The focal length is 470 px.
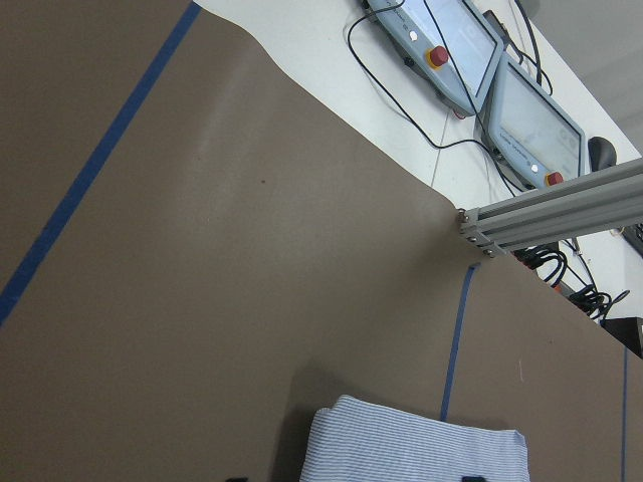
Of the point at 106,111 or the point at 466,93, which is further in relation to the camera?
the point at 466,93

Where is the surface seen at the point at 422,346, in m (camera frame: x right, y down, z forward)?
(0.105, 0.108, 0.488)

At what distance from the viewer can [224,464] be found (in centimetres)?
34.3

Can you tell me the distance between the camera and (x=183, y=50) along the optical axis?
0.39 meters

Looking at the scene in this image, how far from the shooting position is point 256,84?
0.43 meters

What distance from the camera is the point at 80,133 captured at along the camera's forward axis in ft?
1.09

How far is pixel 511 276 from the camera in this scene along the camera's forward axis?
610 mm

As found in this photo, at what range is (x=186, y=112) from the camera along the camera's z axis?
15.11 inches

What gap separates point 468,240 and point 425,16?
0.40 meters

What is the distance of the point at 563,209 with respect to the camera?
1.524 feet

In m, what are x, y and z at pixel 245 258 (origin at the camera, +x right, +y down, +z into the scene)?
(-0.063, 0.012, 0.388)

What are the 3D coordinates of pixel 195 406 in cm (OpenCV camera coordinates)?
(-9.2, 11.8, 33.9)

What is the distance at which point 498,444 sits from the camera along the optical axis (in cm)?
52.3

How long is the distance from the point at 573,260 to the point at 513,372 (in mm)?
474

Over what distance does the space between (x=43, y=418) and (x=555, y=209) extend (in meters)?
0.47

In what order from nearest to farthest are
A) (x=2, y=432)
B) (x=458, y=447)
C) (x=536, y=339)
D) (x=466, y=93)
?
(x=2, y=432) < (x=458, y=447) < (x=536, y=339) < (x=466, y=93)

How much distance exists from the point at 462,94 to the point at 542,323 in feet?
1.25

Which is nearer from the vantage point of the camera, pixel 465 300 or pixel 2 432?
pixel 2 432

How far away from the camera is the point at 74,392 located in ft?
0.97

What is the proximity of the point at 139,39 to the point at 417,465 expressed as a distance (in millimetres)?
447

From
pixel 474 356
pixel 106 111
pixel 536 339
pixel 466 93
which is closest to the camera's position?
pixel 106 111

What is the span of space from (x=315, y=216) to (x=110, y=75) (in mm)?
205

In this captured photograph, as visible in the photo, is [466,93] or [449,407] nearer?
[449,407]
